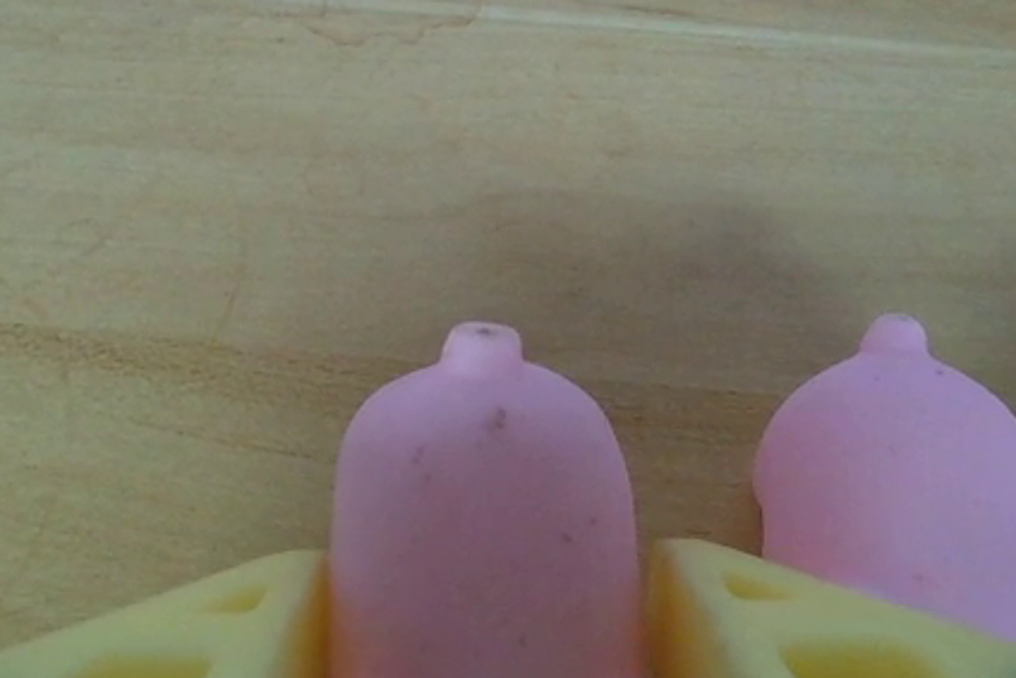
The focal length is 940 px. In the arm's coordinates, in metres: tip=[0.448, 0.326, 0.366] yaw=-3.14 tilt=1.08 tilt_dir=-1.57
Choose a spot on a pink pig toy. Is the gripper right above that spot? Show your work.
Pink pig toy: pixel (482, 518)
Spot straight below the gripper: (493, 587)
Gap right in the image ≈ -0.001 m
Gap up in the image ≈ 0.000 m
Image right, in the arm's axes = (cos(yaw), sin(yaw)) = (cos(-3.14), sin(-3.14)) = (-1.000, -0.002)
Image up, in the arm's axes = (-sin(yaw), cos(yaw)) = (0.002, -1.000)
Move = gap right × image right + gap up × image up = -0.001 × (-1.000, -0.002) + 0.000 × (0.002, -1.000) = (0.001, 0.000) m
Target = tip + move = (0.448, 0.326) + (0.001, 0.000) = (0.449, 0.326) m
Length of the move = √(0.001² + 0.000²) = 0.001 m
Lined up (within 0.02 m)? 0.001 < 0.02, so yes
